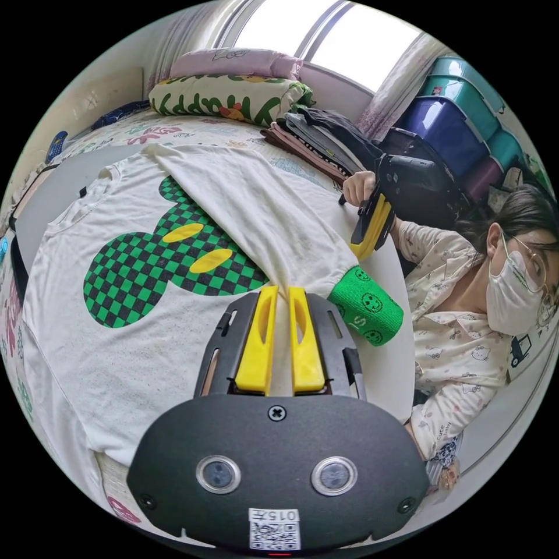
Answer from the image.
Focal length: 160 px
What is the depth value of the spot at (186, 217)?
1: 753 mm
2: 517 mm
3: 243 mm
4: 355 mm

4

What is the depth value of the spot at (179, 239)?
1: 321 mm
2: 156 mm

1

What is the depth value of the spot at (154, 185)?
1: 105 mm
2: 198 mm
3: 709 mm
4: 375 mm

4

What is the depth value of the spot at (391, 323)?
1: 310 mm
2: 195 mm

1

